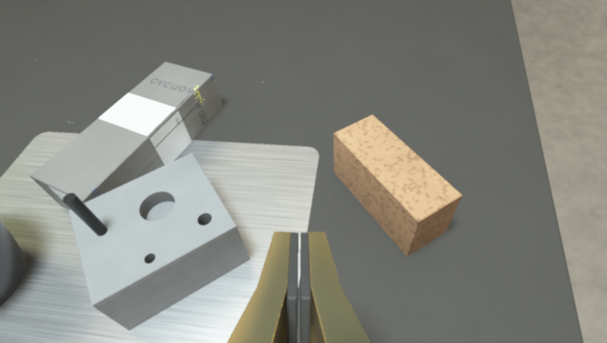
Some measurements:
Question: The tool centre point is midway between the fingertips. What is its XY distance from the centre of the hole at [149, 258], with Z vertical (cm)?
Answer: 11.2

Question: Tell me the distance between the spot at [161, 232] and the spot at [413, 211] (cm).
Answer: 16.3

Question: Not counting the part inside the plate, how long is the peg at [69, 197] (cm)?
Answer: 3.8

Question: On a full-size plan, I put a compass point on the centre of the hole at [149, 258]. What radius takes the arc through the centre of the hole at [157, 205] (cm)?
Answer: 4.0

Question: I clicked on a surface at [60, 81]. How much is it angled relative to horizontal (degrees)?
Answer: 0

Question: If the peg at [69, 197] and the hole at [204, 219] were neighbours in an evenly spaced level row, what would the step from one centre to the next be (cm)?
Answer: 6.8

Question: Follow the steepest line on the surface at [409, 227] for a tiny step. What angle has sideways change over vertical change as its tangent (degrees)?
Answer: 0

